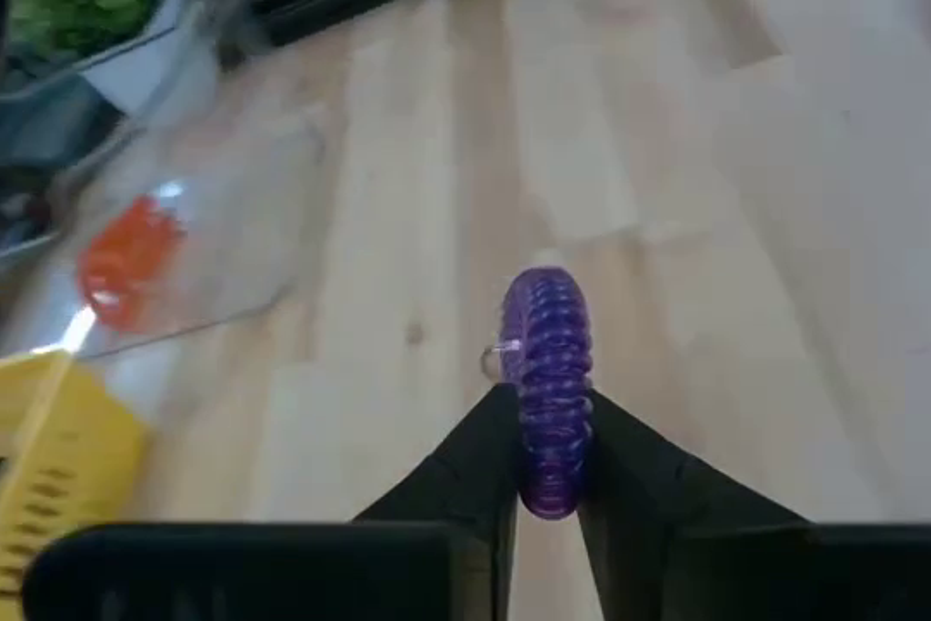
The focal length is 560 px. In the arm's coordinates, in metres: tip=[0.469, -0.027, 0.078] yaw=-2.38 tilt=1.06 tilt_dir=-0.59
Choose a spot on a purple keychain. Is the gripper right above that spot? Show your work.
Purple keychain: at (545, 388)
Going straight down, the gripper lands at: (546, 413)
Error right in the picture ≈ 0.007 m
Error up in the picture ≈ -0.009 m (measured in the arm's xy plane; from this camera angle, the point appears above the landing spot)
Picture right, in the arm's axes = (cos(yaw), sin(yaw)) = (cos(-2.38), sin(-2.38)) = (-0.724, -0.690)
Picture up, in the arm's axes = (-sin(yaw), cos(yaw)) = (0.690, -0.724)
Move = error right * picture right + error up * picture up = 0.007 * (-0.724, -0.690) + (-0.009) * (0.690, -0.724) = (-0.011, 0.002) m
Target = tip + move = (0.469, -0.027) + (-0.011, 0.002) = (0.458, -0.025) m
Distance to move = sqrt((-0.011)^2 + 0.002^2) = 0.011 m
Lined up (within 0.02 m)? 0.011 < 0.02, so yes
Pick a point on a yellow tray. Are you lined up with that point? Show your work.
Yellow tray: at (18, 466)
Going straight down, the gripper lands at: (546, 413)
Error right in the picture ≈ -0.201 m
Error up in the picture ≈ 0.027 m (measured in the arm's xy plane; from this camera angle, the point appears below the landing spot)
Picture right, in the arm's axes = (cos(yaw), sin(yaw)) = (cos(-2.38), sin(-2.38)) = (-0.724, -0.690)
Picture up, in the arm's axes = (-sin(yaw), cos(yaw)) = (0.690, -0.724)
Move = error right * picture right + error up * picture up = -0.201 * (-0.724, -0.690) + 0.027 * (0.690, -0.724) = (0.164, 0.119) m
Target = tip + move = (0.469, -0.027) + (0.164, 0.119) = (0.633, 0.092) m
Distance to move = sqrt(0.164^2 + 0.119^2) = 0.203 m
Lined up (within 0.02 m)? 0.203 >= 0.02, so no
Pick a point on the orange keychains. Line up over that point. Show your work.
Orange keychains: at (126, 275)
Going straight down, the gripper lands at: (546, 413)
Error right in the picture ≈ -0.261 m
Error up in the picture ≈ 0.166 m
Picture right, in the arm's axes = (cos(yaw), sin(yaw)) = (cos(-2.38), sin(-2.38)) = (-0.724, -0.690)
Picture up, in the arm's axes = (-sin(yaw), cos(yaw)) = (0.690, -0.724)
Move = error right * picture right + error up * picture up = -0.261 * (-0.724, -0.690) + 0.166 * (0.690, -0.724) = (0.304, 0.060) m
Target = tip + move = (0.469, -0.027) + (0.304, 0.060) = (0.773, 0.033) m
Distance to move = sqrt(0.304^2 + 0.060^2) = 0.310 m
Lined up to begin with (within 0.02 m)? 0.310 >= 0.02, so no
